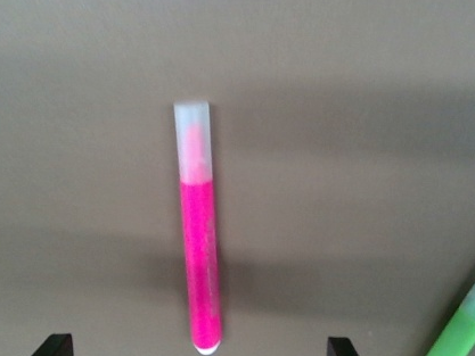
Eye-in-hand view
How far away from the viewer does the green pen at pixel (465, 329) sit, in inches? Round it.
9 inches
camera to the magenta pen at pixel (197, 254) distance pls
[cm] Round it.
22 centimeters
